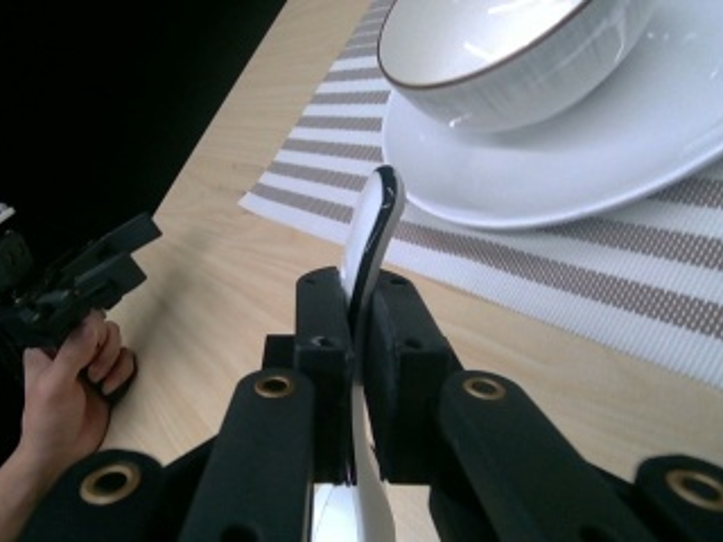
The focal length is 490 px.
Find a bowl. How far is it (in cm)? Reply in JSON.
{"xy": [527, 64], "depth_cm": 17.4}
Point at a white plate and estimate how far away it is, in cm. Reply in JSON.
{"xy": [685, 102], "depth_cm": 18.7}
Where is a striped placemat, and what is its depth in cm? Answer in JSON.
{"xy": [651, 276], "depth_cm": 17.4}
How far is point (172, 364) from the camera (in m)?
0.377
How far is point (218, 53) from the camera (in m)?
1.112
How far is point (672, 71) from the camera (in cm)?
20.0
